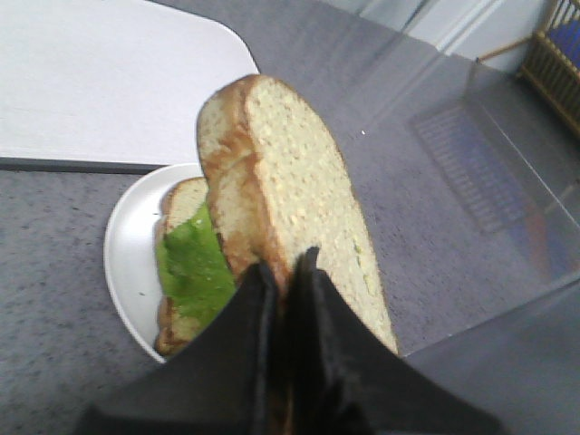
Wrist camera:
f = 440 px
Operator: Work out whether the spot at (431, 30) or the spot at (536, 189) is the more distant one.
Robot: spot at (431, 30)
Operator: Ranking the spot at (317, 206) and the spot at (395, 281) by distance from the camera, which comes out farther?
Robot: spot at (395, 281)
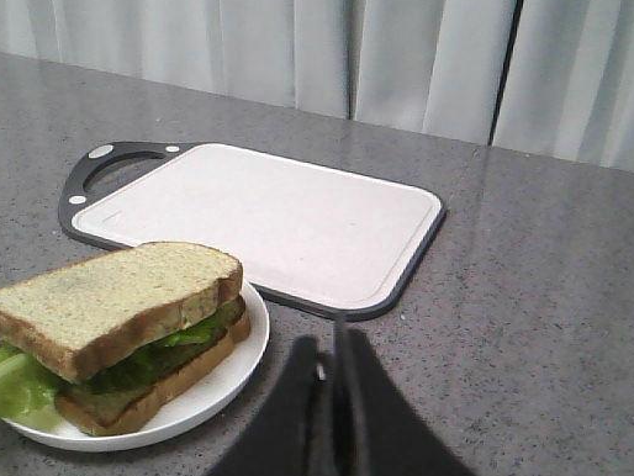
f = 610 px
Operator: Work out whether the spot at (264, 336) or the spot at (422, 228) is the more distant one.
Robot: spot at (422, 228)
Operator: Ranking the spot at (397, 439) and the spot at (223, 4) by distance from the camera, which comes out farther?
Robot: spot at (223, 4)
